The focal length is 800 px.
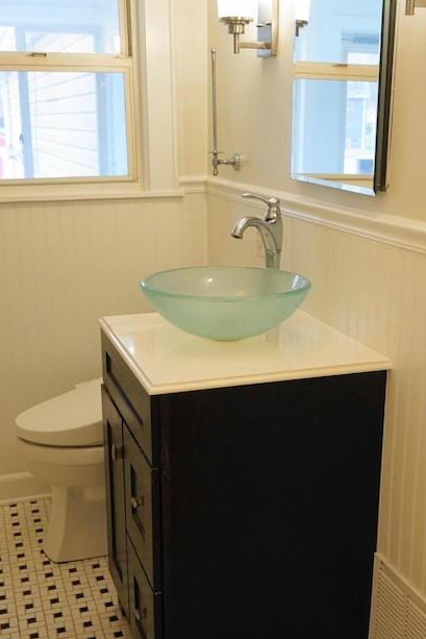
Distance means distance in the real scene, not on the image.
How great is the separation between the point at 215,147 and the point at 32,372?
3.39ft

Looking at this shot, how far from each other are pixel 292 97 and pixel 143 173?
2.90 feet

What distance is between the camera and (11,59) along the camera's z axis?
2762 millimetres

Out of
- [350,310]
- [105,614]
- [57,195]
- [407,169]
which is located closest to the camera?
[407,169]

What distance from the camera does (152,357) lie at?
183 cm

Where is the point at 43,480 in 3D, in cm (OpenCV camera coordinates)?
(-53, 50, 253)

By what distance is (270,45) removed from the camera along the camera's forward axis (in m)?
2.28

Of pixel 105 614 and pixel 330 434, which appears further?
pixel 105 614

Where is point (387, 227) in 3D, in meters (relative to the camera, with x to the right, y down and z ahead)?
(0.38, -0.20, 1.71)

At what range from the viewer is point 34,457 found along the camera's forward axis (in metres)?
2.47

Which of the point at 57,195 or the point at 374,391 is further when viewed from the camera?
the point at 57,195

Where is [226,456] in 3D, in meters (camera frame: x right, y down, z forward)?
(0.03, 0.29, 1.70)

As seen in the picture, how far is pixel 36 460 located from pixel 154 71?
1.37m

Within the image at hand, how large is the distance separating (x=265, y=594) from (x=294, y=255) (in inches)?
36.6

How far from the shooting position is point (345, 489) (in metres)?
1.80

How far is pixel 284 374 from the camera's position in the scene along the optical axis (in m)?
1.69

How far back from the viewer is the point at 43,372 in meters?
2.94

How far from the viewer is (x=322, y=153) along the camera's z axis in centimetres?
201

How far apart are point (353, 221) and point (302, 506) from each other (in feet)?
2.19

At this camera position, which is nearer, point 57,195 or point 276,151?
point 276,151

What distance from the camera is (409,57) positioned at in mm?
1599

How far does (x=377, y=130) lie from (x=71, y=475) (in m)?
1.40

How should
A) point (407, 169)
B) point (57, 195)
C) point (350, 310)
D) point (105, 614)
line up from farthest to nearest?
1. point (57, 195)
2. point (105, 614)
3. point (350, 310)
4. point (407, 169)
